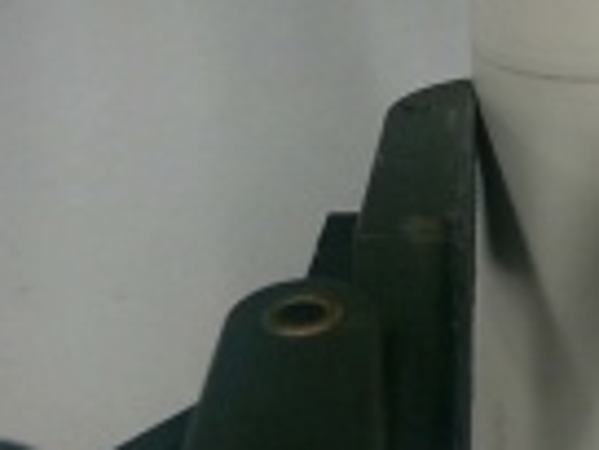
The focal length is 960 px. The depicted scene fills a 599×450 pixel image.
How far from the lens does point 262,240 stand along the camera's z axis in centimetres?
15.7

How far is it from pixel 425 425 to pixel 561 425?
0.100 ft

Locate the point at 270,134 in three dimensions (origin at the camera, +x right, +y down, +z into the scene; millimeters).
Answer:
(-4, -15, 164)

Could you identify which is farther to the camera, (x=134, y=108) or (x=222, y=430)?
(x=134, y=108)

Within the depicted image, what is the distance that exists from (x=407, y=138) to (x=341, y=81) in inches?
3.18

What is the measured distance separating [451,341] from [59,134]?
0.107 m

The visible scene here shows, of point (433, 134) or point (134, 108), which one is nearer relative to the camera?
point (433, 134)

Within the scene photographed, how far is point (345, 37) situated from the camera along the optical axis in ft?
0.561

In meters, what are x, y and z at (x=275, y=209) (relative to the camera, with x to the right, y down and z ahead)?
(-0.003, -0.003, 0.159)

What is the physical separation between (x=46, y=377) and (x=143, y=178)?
0.109 ft

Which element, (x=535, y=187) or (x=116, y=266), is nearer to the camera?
(x=535, y=187)

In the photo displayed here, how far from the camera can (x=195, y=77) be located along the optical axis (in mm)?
169

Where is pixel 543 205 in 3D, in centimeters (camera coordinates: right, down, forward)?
(2.4, -0.2, 9.4)

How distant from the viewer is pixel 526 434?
106 mm

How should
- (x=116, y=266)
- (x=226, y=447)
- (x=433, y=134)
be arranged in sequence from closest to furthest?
(x=226, y=447), (x=433, y=134), (x=116, y=266)

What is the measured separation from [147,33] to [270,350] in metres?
0.116

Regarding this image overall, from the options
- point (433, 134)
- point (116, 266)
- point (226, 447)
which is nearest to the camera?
point (226, 447)

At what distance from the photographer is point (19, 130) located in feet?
0.548

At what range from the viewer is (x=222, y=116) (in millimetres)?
166

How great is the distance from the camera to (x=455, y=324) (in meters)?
0.074

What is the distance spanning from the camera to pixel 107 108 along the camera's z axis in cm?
16.8

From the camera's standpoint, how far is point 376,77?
0.167m

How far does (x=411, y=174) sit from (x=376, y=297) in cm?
1.3
